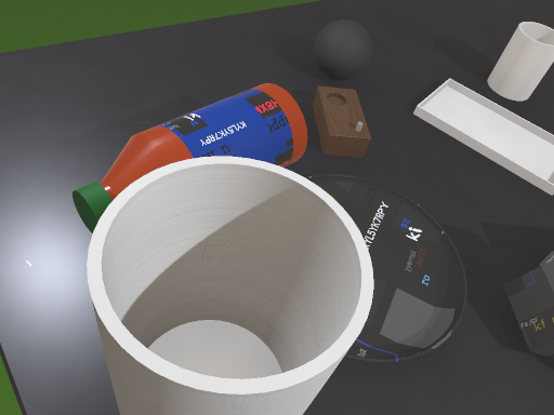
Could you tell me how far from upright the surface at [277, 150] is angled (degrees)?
19°
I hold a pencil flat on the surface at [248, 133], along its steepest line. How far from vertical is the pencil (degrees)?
56°
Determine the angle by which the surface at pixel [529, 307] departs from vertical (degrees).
28°
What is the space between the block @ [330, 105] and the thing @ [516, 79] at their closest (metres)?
0.185 m
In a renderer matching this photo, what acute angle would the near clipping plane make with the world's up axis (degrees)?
47°
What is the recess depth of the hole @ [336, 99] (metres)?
0.004 m
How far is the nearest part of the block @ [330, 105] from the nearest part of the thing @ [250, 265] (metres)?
0.177 m
